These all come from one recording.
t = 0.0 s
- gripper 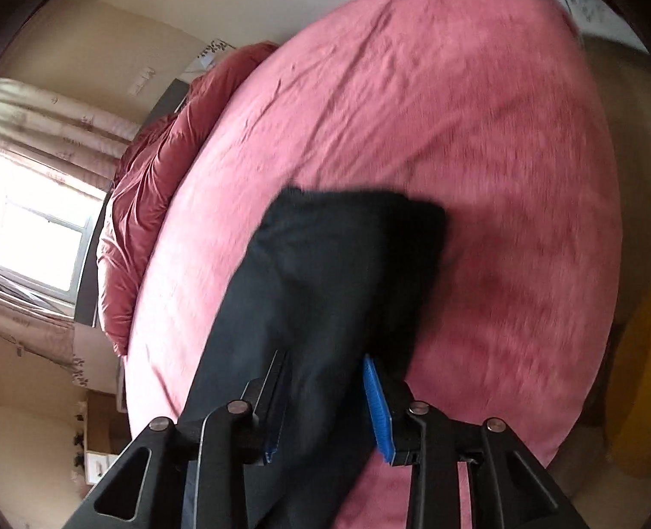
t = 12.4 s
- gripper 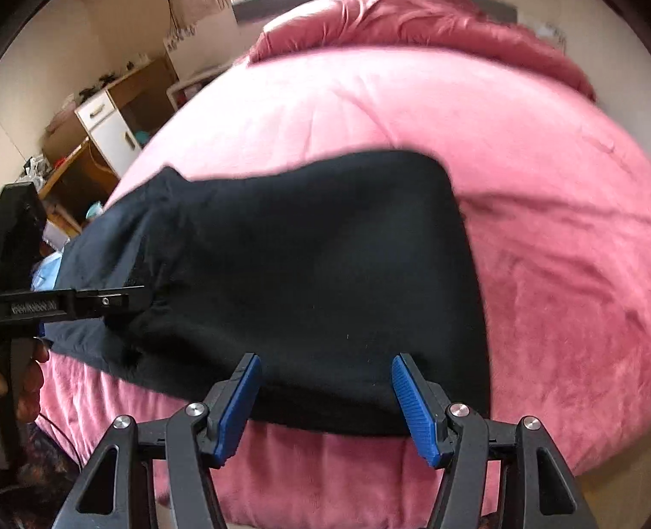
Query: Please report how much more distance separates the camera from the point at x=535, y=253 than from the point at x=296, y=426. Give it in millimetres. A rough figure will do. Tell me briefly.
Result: Roughly 48 mm farther from the camera.
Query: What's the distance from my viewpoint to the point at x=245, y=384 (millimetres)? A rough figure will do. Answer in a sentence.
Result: The depth is 86 mm.
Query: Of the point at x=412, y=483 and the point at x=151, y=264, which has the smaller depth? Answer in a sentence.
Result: The point at x=412, y=483 is in front.
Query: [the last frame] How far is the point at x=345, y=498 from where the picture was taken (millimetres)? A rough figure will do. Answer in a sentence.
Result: I'd estimate 114 mm.
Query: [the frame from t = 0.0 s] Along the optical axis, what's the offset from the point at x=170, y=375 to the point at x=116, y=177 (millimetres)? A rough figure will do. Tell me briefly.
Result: Close to 948 mm.
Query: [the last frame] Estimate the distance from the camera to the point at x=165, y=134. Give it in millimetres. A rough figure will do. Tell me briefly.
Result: 493 mm.
